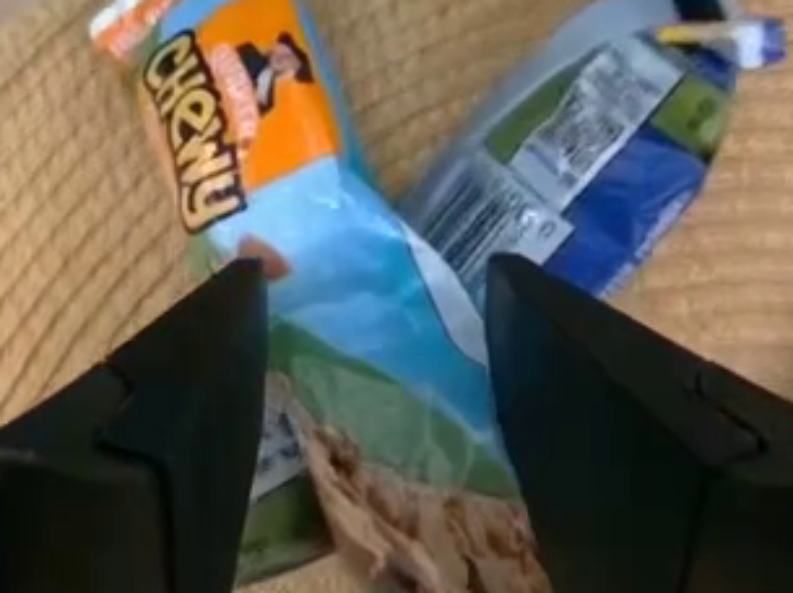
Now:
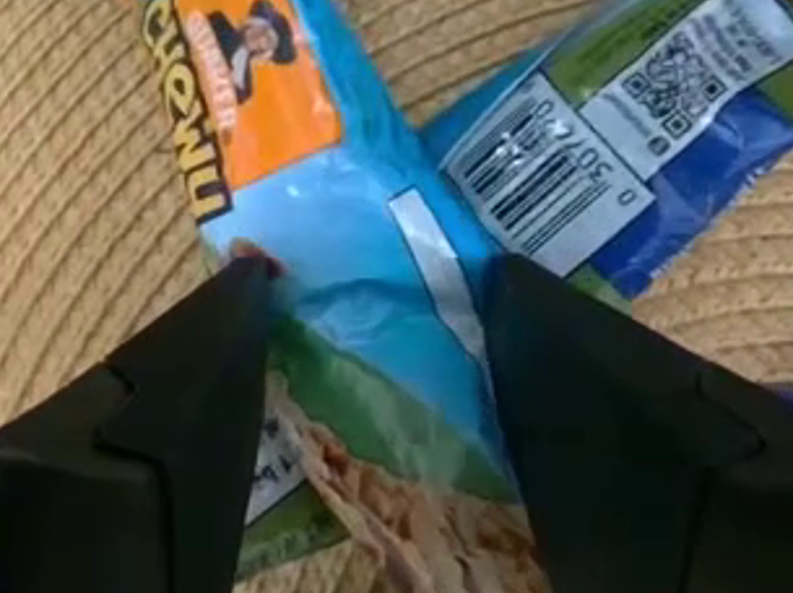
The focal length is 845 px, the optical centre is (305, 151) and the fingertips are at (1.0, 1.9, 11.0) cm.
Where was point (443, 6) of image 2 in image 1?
[409, 105]
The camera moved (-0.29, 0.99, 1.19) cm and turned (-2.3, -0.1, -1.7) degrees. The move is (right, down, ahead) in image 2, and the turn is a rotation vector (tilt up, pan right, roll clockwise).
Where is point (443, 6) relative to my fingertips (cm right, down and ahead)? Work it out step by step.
Match in image 1: (409, 105)
Lens distortion: small
Corrected for the turn = (409, 105) rotated by (2.3, 0.1, 1.7) degrees = (413, 74)
Shift in y = 74 − 6 = 68 px
Pixels from centre = 74 − 151 = -77 px
Depth = (focal length × move down − pixels from centre × move ahead) / shift = (845 × 0.99 − (-77) × 1.19) / 68 = (836.55 − (-91.63)) / 68 = 928.18 / 68 = 13.6 cm
Right of the camera = (x − centre x) × depth / focal length = (443 − 305) × 13.6 / 845 = 2.2 cm
Down from the camera = (y − centre y) × depth / focal length = (6 − 151) × 13.6 / 845 = -2.3 cm
Offset = (right, down, depth) − fingertips = (2.2, -2.3, 13.6) − (1.0, 1.9, 11.0) = (1.2, -4.2, 2.6) cm
Between the fingers? no
